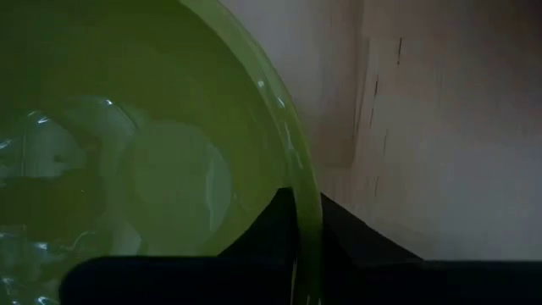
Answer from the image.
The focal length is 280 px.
In this image, is pixel <51, 20> over 5 cm away from the camera? Return a boolean. Answer: true
In this image, is pixel <67, 227> over 20 cm away from the camera? Return a boolean. Answer: false
In this image, is pixel <58, 94> over 6 cm away from the camera? Return a boolean. Answer: true
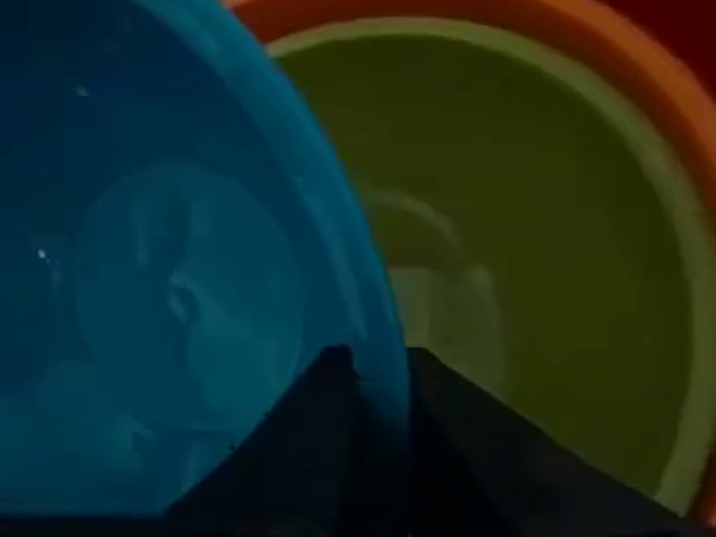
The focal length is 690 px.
In this image, is pixel <269, 450> over 4 cm away from the camera? Return a boolean. Answer: true
In this image, is pixel <636, 101> over 31 cm away from the camera? Return a boolean. Answer: false
In this image, is pixel <124, 391> over 6 cm away from the camera? Return a boolean. Answer: true
